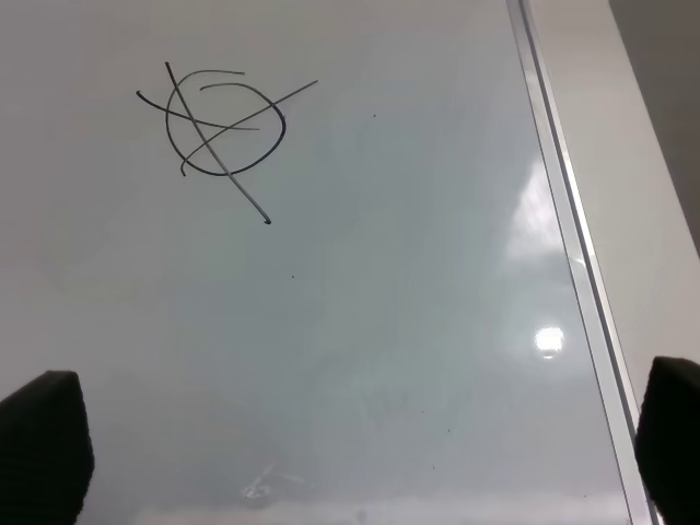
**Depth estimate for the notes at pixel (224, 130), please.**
487 mm

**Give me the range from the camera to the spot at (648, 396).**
110 mm

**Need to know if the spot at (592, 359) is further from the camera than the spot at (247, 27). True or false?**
false

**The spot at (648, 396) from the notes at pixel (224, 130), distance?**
420 mm

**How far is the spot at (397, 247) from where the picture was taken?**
440 mm

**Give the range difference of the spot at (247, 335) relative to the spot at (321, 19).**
-157 mm

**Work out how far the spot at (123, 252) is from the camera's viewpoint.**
429 mm

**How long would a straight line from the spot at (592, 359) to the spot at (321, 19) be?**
351 mm

